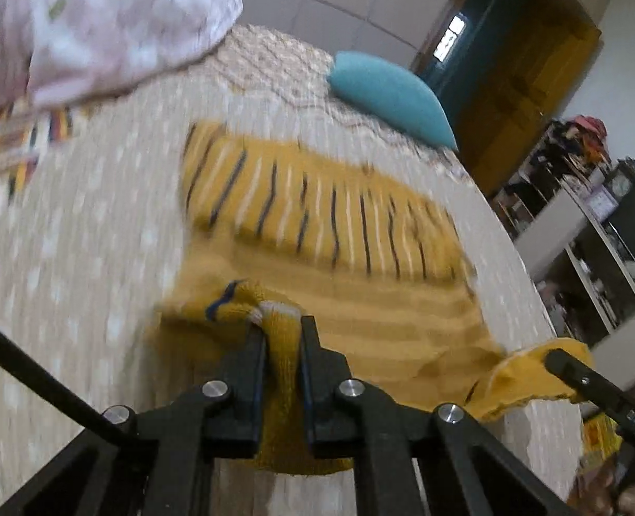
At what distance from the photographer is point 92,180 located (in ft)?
0.884

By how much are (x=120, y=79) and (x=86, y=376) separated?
0.448 m

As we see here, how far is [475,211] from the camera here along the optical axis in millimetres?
680

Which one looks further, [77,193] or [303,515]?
[77,193]

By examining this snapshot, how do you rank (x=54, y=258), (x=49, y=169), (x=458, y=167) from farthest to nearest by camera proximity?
(x=458, y=167), (x=49, y=169), (x=54, y=258)

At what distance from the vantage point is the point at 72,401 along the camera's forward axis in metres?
0.045

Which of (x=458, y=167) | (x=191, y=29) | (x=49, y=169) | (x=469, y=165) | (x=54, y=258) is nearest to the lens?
(x=54, y=258)

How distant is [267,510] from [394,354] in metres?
0.183

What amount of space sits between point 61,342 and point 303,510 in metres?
0.206

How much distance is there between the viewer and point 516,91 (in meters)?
2.204

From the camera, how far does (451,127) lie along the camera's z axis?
300.1cm

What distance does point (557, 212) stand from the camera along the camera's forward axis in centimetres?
149.9

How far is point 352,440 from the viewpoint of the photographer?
0.069 meters

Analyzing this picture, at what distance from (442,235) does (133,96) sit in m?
0.528

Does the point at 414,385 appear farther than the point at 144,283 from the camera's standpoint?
Yes

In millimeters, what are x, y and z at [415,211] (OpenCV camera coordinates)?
(153, -71, 480)

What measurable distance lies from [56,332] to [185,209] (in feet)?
0.596

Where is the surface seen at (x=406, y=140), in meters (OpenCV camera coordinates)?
(0.245, -0.313, 0.812)

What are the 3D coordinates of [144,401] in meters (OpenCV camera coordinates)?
(-0.112, 0.098, 0.177)

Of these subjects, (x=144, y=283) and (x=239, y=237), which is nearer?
(x=144, y=283)

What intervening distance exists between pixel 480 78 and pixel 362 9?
1737mm

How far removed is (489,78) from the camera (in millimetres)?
2523

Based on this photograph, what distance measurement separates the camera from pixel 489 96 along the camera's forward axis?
2524 millimetres
